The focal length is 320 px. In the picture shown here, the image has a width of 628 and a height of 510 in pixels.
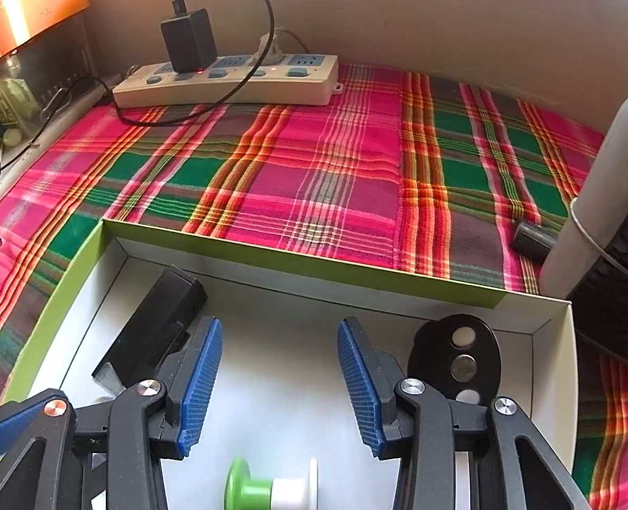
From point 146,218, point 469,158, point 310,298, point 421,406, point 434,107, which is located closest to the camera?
point 421,406

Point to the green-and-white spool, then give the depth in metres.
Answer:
(271, 496), 0.086 metres

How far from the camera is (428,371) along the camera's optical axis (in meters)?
0.121

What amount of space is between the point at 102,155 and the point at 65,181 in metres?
0.045

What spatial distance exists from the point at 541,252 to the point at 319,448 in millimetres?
166

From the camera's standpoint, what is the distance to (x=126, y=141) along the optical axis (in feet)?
0.853

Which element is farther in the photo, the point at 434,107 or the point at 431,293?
the point at 434,107

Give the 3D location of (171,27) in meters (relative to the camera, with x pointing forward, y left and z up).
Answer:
(0.240, 0.135, 0.228)

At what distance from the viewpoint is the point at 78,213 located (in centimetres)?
20.1

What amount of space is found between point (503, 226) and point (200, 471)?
216 millimetres

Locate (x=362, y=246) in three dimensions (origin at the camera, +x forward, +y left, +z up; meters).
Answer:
(0.178, -0.027, 0.005)

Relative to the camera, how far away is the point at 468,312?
5.21 inches

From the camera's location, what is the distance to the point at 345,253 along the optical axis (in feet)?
0.574

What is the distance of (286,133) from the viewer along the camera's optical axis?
0.797ft

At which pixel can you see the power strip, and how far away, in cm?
(226, 82), 26.6 cm

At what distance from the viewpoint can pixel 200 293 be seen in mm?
142

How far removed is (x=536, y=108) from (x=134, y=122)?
453mm

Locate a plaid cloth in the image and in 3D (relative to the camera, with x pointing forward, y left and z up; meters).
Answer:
(321, 175), at (0.212, -0.005, 0.053)

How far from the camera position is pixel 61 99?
0.327 m

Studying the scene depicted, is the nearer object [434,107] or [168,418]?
[168,418]
